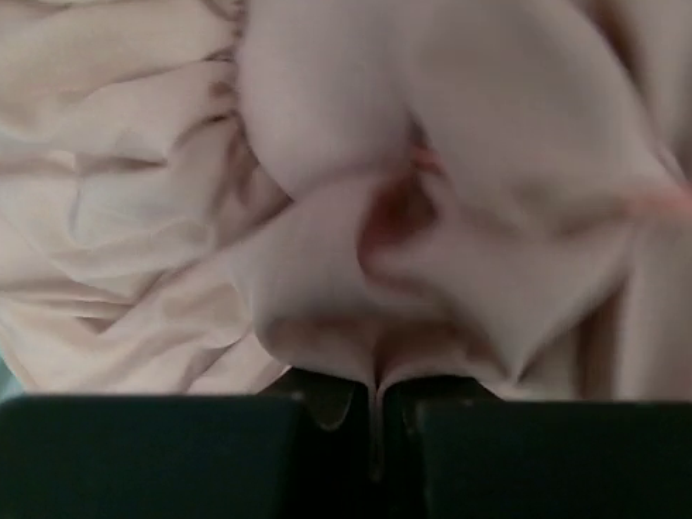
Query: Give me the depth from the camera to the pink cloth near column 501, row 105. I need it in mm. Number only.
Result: 123
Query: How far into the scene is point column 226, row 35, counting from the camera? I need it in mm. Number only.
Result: 156
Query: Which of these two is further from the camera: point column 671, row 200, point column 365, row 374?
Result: point column 671, row 200
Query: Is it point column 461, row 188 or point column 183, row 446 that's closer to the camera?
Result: point column 183, row 446
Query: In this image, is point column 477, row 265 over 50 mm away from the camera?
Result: Yes.
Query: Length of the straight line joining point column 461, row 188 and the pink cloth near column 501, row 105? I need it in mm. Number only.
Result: 22
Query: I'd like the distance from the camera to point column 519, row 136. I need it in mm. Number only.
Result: 121
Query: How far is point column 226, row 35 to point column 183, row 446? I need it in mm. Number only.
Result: 145
